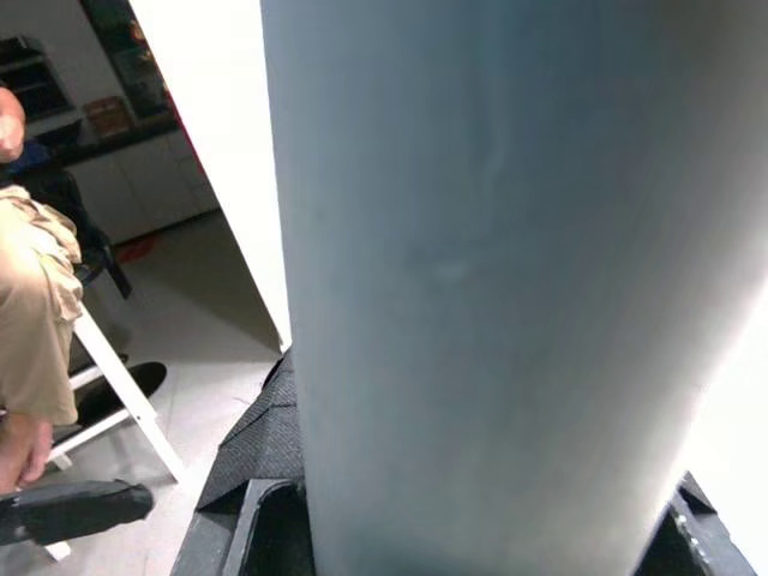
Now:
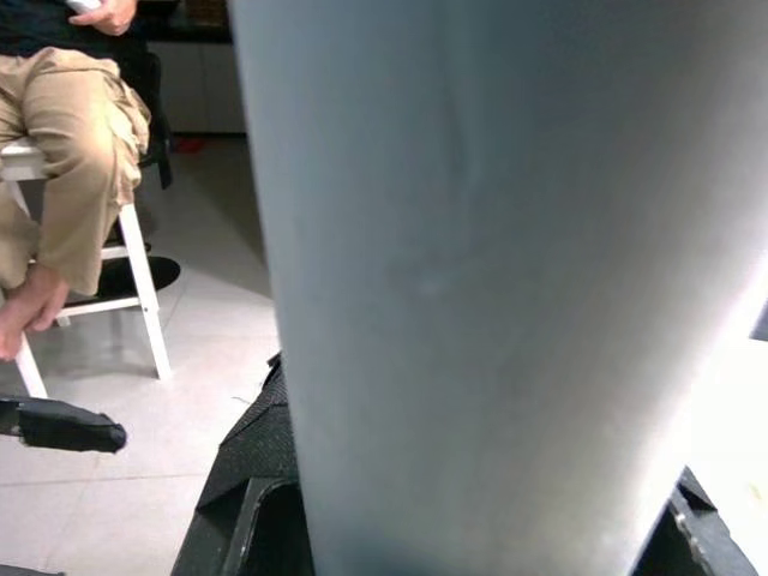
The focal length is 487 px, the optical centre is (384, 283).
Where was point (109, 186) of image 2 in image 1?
[50, 305]
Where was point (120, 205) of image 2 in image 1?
[70, 321]
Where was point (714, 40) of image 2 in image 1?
out of view
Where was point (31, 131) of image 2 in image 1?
out of view
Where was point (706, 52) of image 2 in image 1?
out of view
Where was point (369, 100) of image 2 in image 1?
out of view
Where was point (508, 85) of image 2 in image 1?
out of view
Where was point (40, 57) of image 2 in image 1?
out of view
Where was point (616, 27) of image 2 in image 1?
out of view
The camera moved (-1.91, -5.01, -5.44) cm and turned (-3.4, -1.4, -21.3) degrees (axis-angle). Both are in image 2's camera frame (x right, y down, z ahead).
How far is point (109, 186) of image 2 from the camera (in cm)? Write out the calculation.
Same point in image 1: (50, 305)
Lens distortion: small
Without the rotation = (50, 305) rotated by (3.4, 1.4, 21.3) degrees = (85, 157)
Disparity in y = 157 - 186 = -29 px
Pixels from centre = 157 - 283 = -126 px
Depth = (focal length * move down - pixels from centre * move ahead) / disparity = (487 * (-5.01) - (-126) * (-5.44)) / (-29) = (-2439.87 - 685.44) / (-29) = -3125.31 / (-29) = 107.8 cm
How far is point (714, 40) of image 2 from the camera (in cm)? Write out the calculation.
Same point in image 1: out of view, so can't triangulate
Estimated depth ≈ 4.4 cm
